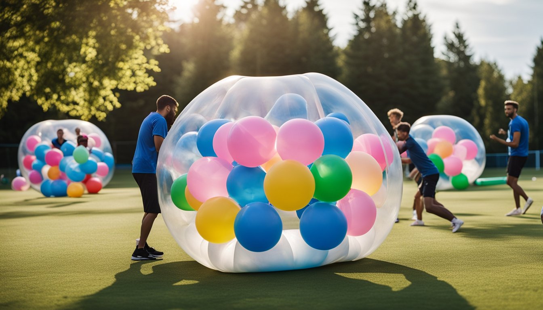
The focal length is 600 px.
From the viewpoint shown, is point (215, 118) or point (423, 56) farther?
point (423, 56)

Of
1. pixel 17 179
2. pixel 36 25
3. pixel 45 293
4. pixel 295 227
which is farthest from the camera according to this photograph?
pixel 17 179

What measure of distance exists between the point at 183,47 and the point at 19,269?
153 feet

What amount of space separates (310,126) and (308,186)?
0.60 m

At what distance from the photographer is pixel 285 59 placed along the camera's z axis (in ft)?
142

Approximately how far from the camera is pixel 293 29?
44125 mm

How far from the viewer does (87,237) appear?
927 centimetres

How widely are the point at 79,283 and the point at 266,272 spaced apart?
6.12 ft

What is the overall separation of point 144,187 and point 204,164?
1.42m

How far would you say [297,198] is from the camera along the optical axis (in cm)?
564

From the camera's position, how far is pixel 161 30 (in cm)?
2130

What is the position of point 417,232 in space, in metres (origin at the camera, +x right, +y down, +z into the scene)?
(2.21, 1.17, 9.08)

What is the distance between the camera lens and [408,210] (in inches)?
504

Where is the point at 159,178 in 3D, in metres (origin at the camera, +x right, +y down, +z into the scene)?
(-1.25, 0.26, 6.66)

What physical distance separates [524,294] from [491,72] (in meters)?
39.7

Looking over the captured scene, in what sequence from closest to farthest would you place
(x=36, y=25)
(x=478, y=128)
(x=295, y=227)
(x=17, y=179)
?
(x=295, y=227) → (x=36, y=25) → (x=17, y=179) → (x=478, y=128)

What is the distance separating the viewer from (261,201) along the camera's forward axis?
591 centimetres

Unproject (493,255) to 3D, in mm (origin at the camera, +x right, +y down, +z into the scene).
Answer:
(2543, 1152, 6840)

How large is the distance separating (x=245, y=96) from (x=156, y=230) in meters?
4.35

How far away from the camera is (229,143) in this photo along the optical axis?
5840mm

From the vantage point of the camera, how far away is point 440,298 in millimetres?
4875

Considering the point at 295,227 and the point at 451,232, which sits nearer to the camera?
the point at 295,227

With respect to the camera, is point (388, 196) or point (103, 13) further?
point (103, 13)
